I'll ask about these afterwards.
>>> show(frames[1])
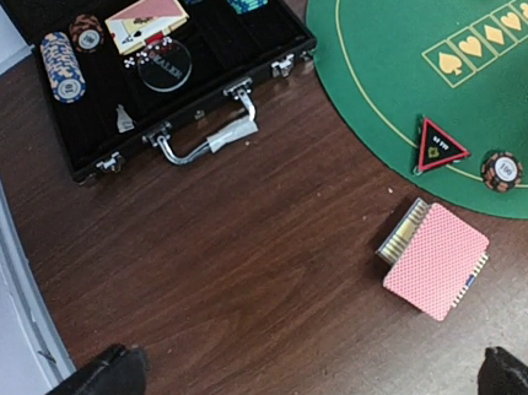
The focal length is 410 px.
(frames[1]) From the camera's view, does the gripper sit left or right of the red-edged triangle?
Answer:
left
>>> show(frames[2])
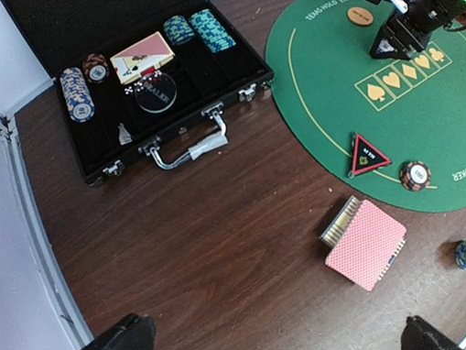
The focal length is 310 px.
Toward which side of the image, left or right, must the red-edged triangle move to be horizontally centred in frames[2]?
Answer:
left
